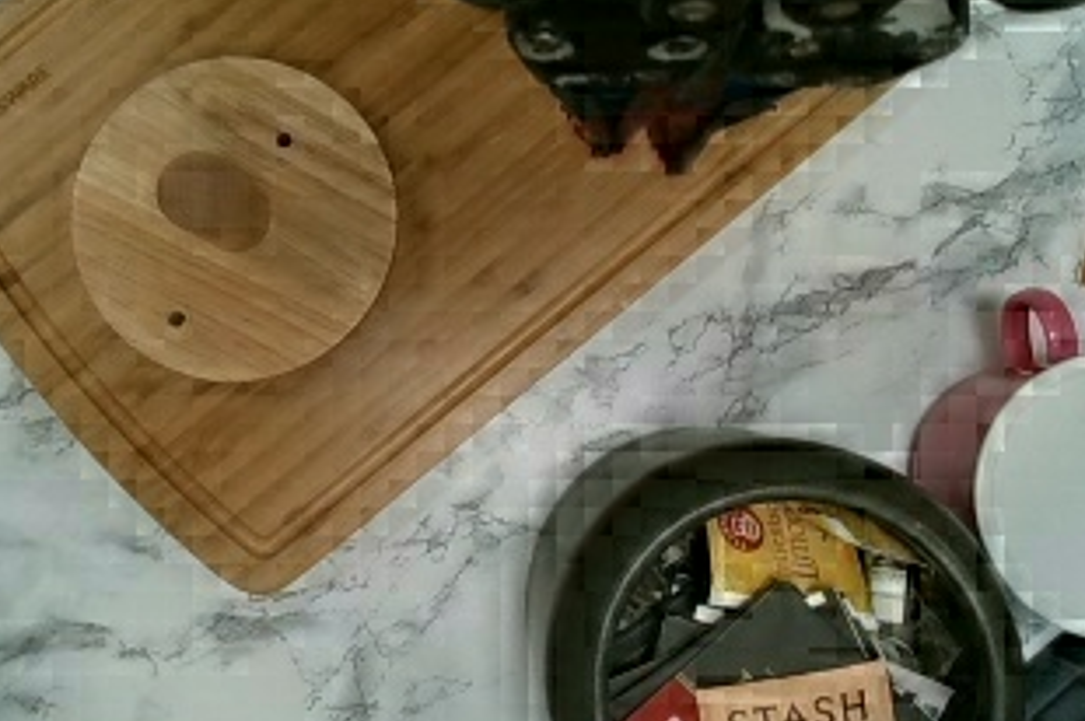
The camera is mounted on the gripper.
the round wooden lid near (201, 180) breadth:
13.9 centimetres.
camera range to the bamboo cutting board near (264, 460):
49.0 centimetres.
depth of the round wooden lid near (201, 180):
40.7 centimetres.
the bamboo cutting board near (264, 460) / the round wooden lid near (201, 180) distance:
14.3 centimetres.
